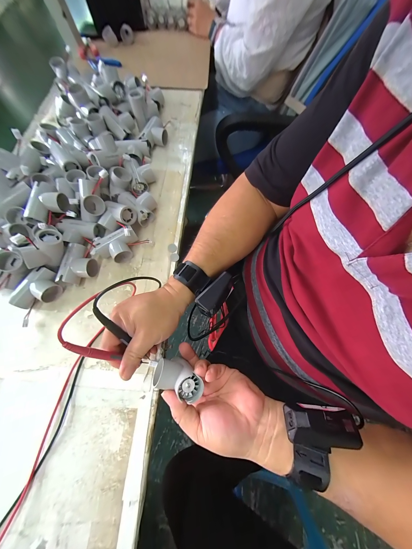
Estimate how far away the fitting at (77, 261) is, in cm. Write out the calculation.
Opposite edges: (57, 271), (99, 270)
True size ≈ 7.5 cm
Size in the image = √((99 − 57)² + (271 − 270)²) = 42 px
Focal length ≈ 180 px
Depth = focal length × true size ÷ size in the image = 180 × 7.5 ÷ 42 = 32.1 cm
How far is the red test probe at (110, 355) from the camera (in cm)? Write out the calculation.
Opposite edges: (62, 346), (148, 363)
True size ≈ 11.1 cm
Size in the image = √((148 − 62)² + (363 − 346)²) = 88 px
Depth = focal length × true size ÷ size in the image = 180 × 11.1 ÷ 88 = 22.7 cm
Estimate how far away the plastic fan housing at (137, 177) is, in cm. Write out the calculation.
Opposite edges: (124, 154), (138, 196)
True size ≈ 9.6 cm
Size in the image = √((138 − 124)² + (196 − 154)²) = 44 px
Depth = focal length × true size ÷ size in the image = 180 × 9.6 ÷ 44 = 39.3 cm
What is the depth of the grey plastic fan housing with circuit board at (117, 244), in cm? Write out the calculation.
Opposite edges: (91, 255), (136, 234)
True size ≈ 9.2 cm
Size in the image = √((136 − 91)² + (255 − 234)²) = 50 px
Depth = focal length × true size ÷ size in the image = 180 × 9.2 ÷ 50 = 33.1 cm
